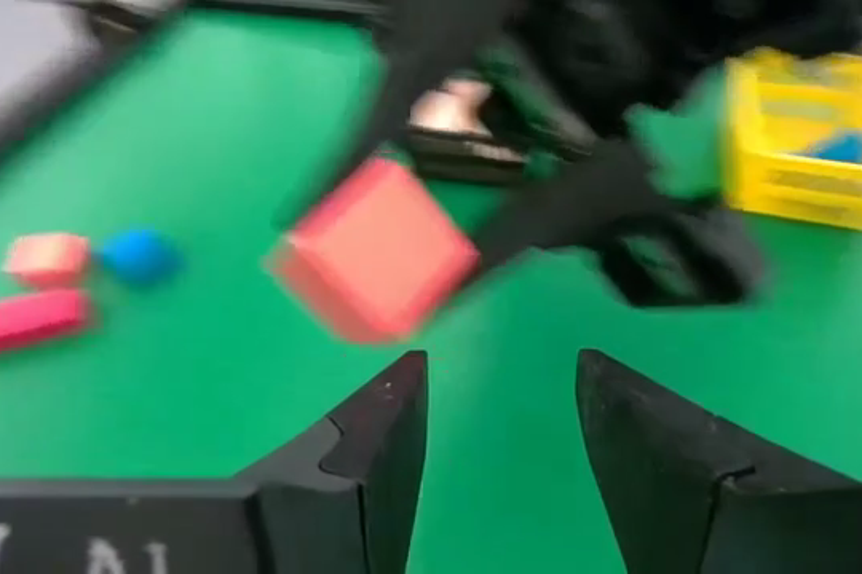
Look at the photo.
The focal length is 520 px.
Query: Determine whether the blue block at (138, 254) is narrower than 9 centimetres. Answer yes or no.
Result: yes
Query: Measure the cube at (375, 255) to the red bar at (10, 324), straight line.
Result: 29.1 centimetres
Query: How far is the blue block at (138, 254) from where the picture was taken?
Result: 31.4 centimetres
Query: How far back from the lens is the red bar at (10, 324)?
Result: 28.5 centimetres
